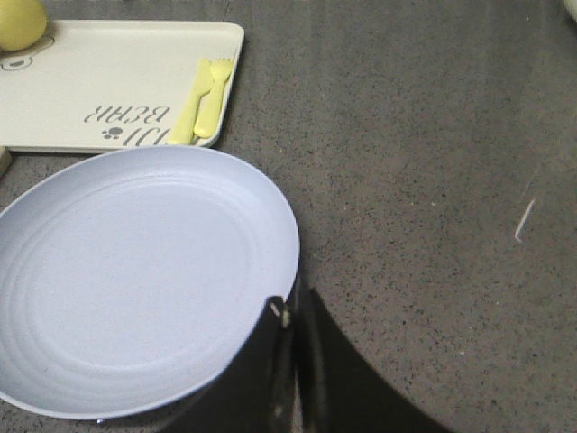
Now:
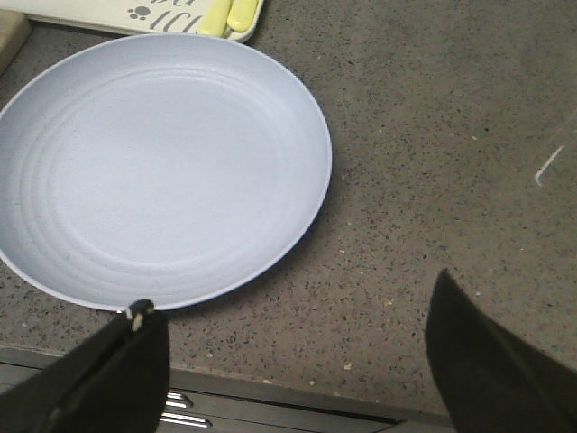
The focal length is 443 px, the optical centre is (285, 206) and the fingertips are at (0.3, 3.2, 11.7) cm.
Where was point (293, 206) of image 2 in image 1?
[267, 289]
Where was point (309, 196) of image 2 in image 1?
[282, 279]
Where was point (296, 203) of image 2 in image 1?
[270, 287]
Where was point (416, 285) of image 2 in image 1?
[399, 353]
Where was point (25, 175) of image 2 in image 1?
[4, 294]
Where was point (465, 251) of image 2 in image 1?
[442, 312]
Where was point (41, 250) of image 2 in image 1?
[18, 367]
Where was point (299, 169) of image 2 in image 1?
[271, 253]
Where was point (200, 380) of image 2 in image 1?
out of view
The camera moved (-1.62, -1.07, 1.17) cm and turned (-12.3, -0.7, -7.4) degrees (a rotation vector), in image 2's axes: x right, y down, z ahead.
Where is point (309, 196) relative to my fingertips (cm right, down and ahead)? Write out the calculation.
Match in image 1: (282, 279)
Lens distortion: small
With the camera's turn undone = (282, 279) rotated by (12.3, 0.7, 7.4) degrees = (284, 183)
Disparity in x = 284 − 309 = -25 px
Pixels from centre = 284 − 285 = -1 px
Depth = (focal length × move right − pixels from centre × move ahead) / disparity = (443 × (-1.62) − (-1) × 1.17) / (-25) = (-717.66 − (-1.17)) / (-25) = -716.49 / (-25) = 28.7 cm
Right of the camera = (x − centre x) × depth / focal length = (309 − 285) × 28.7 / 443 = 1.6 cm
Down from the camera = (y − centre y) × depth / focal length = (196 − 206) × 28.7 / 443 = -0.6 cm
From the fingertips = (right, down, depth) − fingertips = (1.6, -0.6, 28.7) − (0.3, 3.2, 11.7) = (1.3, -3.8, 17.0) cm
Would the fingertips close on that exact spot? no
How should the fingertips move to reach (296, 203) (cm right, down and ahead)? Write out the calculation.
Match in image 1: (270, 287)
Lens distortion: small
With the camera's turn undone = (270, 287) rotated by (12.3, 0.7, 7.4) degrees = (272, 189)
Disparity in x = 272 − 296 = -24 px
Pixels from centre = 272 − 285 = -13 px
Depth = (focal length × move right − pixels from centre × move ahead) / disparity = (443 × (-1.62) − (-13) × 1.17) / (-24) = (-717.66 − (-15.21)) / (-24) = -702.45 / (-24) = 29.3 cm
Right of the camera = (x − centre x) × depth / focal length = (296 − 285) × 29.3 / 443 = 0.7 cm
Down from the camera = (y − centre y) × depth / focal length = (203 − 206) × 29.3 / 443 = -0.2 cm
From the fingertips = (right, down, depth) − fingertips = (0.7, -0.2, 29.3) − (0.3, 3.2, 11.7) = (0.4, -3.4, 17.6) cm
Would the fingertips close on that exact spot? no
